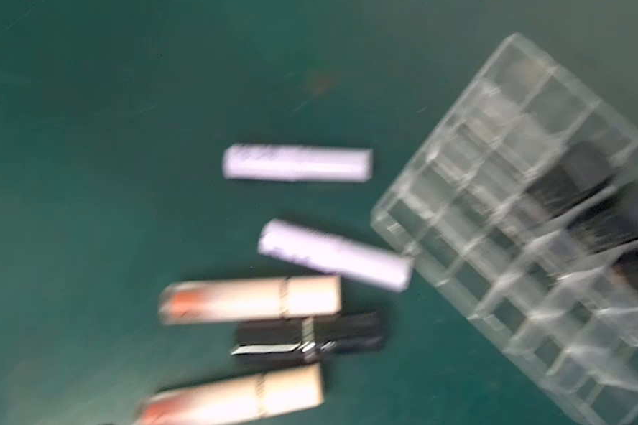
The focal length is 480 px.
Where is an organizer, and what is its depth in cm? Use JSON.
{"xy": [588, 337], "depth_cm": 26.4}
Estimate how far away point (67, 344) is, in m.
0.263
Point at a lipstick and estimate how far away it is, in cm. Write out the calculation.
Location: (176, 411)
Opposite edges: (136, 419), (322, 384)
Apparent size = sqrt((322 - 136)^2 + (419 - 384)^2) = 189 px
True size: about 9.7 cm
Depth = focal length * true size / apparent size = 480 * 9.7 / 189 = 24.6 cm
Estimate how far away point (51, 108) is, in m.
0.300
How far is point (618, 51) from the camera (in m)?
0.312
